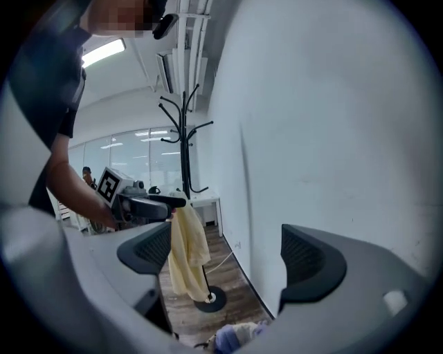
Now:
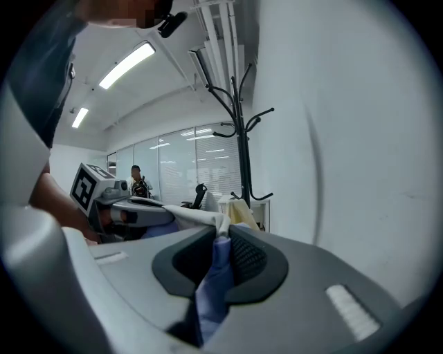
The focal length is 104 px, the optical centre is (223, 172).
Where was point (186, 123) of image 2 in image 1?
[141, 123]
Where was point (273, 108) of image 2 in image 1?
[212, 122]
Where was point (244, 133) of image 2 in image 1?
[186, 141]
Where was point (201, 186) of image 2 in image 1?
[154, 188]
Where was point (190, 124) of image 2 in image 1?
[145, 125]
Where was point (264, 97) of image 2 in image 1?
[217, 106]
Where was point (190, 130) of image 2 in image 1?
[144, 131]
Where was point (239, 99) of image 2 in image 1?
[185, 112]
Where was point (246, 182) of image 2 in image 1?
[186, 178]
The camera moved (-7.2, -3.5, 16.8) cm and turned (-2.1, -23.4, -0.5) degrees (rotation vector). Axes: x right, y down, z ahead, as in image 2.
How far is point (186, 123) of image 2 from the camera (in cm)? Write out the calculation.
Match in image 1: (141, 123)
Lens distortion: too large to triangulate
Depth ≈ 234.7 cm
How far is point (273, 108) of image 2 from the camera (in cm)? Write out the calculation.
Match in image 1: (212, 122)
Lens distortion: too large to triangulate
Depth ≈ 49.8 cm
